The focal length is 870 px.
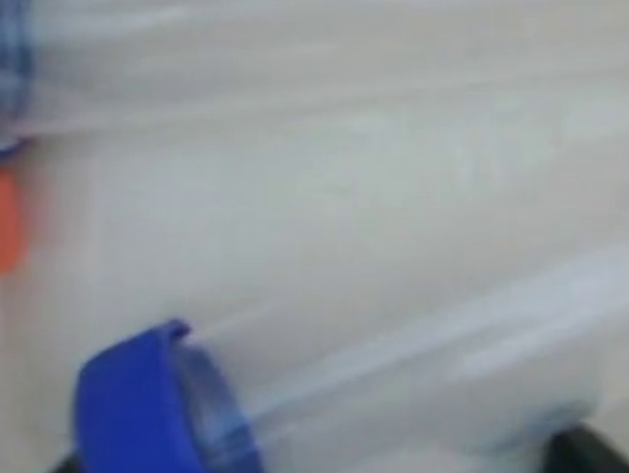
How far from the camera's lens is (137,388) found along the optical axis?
0.322ft

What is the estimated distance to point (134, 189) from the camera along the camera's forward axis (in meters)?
0.125

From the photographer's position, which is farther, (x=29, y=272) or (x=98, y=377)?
(x=29, y=272)

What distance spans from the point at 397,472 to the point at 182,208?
4.9 cm

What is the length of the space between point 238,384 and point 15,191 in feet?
0.138

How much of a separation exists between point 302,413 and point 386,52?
0.172 feet

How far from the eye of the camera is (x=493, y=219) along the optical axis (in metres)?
0.121

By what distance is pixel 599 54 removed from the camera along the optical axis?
0.385 feet

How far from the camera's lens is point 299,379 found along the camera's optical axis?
126 millimetres

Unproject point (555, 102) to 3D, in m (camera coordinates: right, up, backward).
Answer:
(0.033, 0.018, -0.119)

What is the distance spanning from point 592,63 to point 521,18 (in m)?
0.011

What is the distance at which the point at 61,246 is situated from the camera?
12.7cm

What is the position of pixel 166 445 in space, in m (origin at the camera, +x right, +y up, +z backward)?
(-0.016, -0.022, -0.094)

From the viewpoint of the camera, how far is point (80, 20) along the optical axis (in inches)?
4.76

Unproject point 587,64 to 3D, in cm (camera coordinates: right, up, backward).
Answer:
(3.7, 2.3, -11.8)

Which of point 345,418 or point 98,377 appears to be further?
point 345,418

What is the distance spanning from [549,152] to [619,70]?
1.4 cm

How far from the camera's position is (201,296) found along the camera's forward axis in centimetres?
12.6

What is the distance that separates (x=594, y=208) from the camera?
11.9cm

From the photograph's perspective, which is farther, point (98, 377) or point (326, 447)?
point (326, 447)
